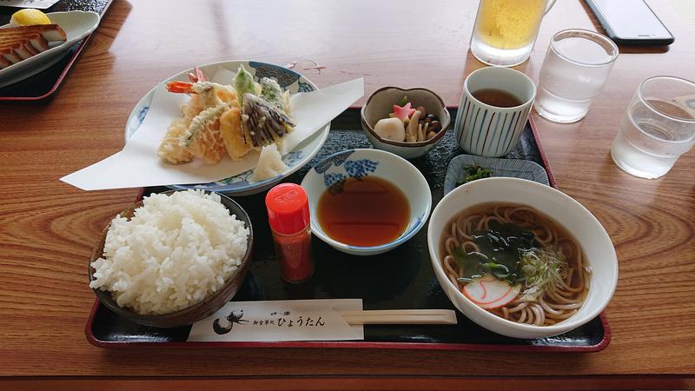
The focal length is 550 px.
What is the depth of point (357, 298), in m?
0.45
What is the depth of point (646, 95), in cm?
54.7
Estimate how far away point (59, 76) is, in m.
0.67
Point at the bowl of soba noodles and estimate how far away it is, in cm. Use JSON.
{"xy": [521, 257], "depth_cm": 46.2}
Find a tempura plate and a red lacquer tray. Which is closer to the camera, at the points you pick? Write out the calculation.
Tempura plate: pixel (245, 177), depth ≈ 52.7 cm
Red lacquer tray: pixel (359, 277), depth ≈ 46.4 cm
Comparison: 46.4 < 52.7
Closer: red lacquer tray
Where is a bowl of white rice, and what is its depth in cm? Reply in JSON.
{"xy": [172, 258], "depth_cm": 40.4}
